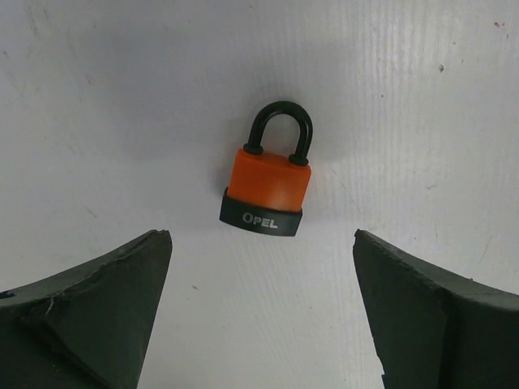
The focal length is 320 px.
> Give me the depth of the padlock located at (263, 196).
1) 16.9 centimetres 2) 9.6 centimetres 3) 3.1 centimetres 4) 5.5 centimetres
1)
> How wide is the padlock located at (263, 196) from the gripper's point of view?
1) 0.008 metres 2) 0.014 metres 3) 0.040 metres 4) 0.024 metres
3)
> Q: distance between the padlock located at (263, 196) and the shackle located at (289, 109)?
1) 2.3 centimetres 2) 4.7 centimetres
2)
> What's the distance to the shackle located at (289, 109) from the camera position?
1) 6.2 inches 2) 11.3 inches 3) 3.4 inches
1)
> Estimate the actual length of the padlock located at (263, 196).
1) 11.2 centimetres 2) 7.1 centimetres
2)
